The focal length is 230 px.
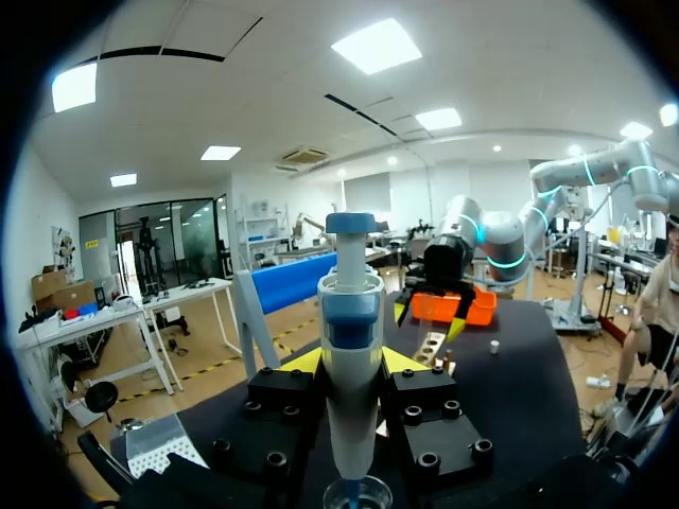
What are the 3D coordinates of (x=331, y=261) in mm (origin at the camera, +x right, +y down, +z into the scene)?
(-37, -6, 448)

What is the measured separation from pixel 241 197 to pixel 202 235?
64.82 inches

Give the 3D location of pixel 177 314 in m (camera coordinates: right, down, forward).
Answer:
(-2.254, 0.652, 2.262)

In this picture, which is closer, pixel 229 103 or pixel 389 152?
pixel 229 103

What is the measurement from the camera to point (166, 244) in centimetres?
405.1

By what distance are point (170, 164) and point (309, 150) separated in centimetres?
271.3

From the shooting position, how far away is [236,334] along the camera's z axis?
2297mm

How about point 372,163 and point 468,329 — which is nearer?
point 468,329

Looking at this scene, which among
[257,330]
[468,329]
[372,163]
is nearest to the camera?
[257,330]

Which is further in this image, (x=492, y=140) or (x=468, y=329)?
(x=492, y=140)

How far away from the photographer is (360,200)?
635.9 cm

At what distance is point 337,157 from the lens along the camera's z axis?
4547 millimetres

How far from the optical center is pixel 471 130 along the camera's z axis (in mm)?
2939

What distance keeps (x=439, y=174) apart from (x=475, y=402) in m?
5.562

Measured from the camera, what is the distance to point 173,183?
3.757 m

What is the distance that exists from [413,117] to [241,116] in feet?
7.709

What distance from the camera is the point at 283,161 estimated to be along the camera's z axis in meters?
4.320

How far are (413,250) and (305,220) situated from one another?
7.210 feet

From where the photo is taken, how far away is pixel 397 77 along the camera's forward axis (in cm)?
170.1

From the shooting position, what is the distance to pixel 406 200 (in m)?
5.575

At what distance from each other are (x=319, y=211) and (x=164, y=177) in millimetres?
4239

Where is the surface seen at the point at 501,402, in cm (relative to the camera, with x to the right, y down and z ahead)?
(27.8, 25.4, 28.7)

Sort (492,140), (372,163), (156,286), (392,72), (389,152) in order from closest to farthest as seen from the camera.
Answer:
(392,72)
(156,286)
(492,140)
(389,152)
(372,163)
